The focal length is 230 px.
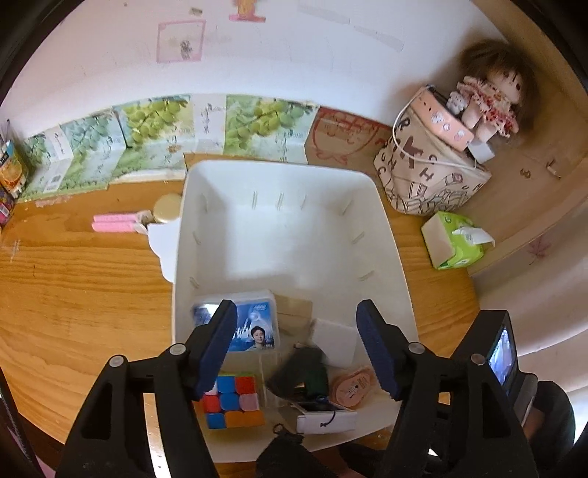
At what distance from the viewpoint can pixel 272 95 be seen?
12.00 inches

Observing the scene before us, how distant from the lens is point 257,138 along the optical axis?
0.386 meters

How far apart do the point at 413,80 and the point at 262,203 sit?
0.346 metres

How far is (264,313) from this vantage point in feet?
0.677

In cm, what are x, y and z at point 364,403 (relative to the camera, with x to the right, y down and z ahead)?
(8.7, 19.9, 22.3)

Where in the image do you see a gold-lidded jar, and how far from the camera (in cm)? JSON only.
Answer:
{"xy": [167, 209], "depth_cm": 27.7}

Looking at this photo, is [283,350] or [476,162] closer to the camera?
[283,350]

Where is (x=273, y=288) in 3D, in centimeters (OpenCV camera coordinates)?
(-2.8, 5.4, 28.6)

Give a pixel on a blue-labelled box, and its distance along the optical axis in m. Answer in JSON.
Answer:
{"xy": [253, 327], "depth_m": 0.202}

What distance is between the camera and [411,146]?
321 millimetres

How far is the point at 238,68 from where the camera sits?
252 millimetres

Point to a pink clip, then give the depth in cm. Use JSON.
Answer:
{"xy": [114, 223], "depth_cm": 24.3}

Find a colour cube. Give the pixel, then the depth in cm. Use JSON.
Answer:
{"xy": [231, 400], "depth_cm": 16.4}

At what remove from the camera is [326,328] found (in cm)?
24.9

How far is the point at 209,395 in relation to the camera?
0.533ft

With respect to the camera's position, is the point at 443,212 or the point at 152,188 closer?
the point at 152,188

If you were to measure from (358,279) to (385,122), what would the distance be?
0.305 meters

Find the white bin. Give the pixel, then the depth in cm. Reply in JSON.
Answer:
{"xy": [389, 235], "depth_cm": 25.3}

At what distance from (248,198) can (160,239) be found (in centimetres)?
13.4

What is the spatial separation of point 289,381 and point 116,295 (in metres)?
0.240

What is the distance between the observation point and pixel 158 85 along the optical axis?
0.239m

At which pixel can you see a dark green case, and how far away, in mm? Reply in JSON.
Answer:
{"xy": [305, 371], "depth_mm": 209}
